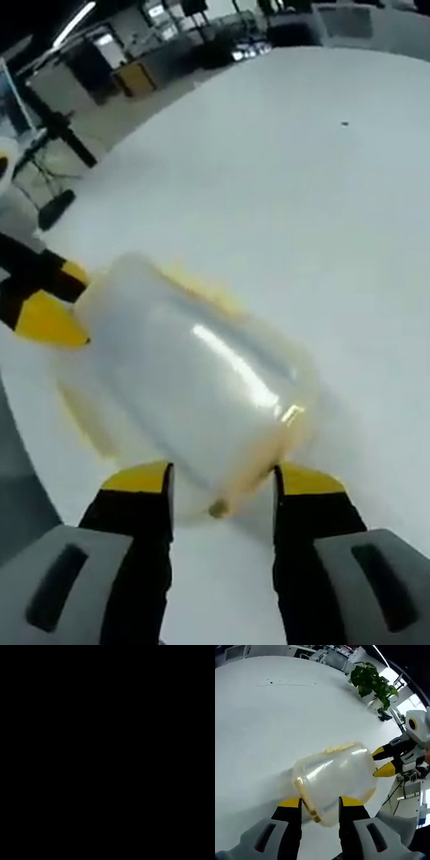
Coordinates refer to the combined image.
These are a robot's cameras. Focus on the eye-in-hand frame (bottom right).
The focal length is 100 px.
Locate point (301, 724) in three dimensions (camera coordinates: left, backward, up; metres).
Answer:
(0.054, -0.236, 0.072)

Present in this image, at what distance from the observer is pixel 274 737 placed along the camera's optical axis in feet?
0.62

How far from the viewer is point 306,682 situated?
342 millimetres

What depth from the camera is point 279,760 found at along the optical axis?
0.18 m

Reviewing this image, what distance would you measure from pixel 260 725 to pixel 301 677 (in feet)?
1.16

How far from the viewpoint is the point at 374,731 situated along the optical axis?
44.6 centimetres

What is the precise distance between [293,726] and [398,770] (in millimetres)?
261

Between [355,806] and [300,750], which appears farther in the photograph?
[300,750]

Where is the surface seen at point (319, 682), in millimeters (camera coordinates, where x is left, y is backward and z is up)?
(20, -395, 364)

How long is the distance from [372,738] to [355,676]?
43.0 cm

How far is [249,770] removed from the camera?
0.14 m

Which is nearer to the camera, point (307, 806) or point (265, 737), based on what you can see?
point (307, 806)

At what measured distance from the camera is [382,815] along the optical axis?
0.771ft

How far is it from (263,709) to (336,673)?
81.1 cm

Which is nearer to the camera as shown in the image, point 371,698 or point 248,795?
point 248,795

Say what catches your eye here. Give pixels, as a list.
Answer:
- clear container (334, 779)
- white table (238, 725)

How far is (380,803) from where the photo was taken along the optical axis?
26.9 cm

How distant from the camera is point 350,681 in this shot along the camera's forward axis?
61.5 cm
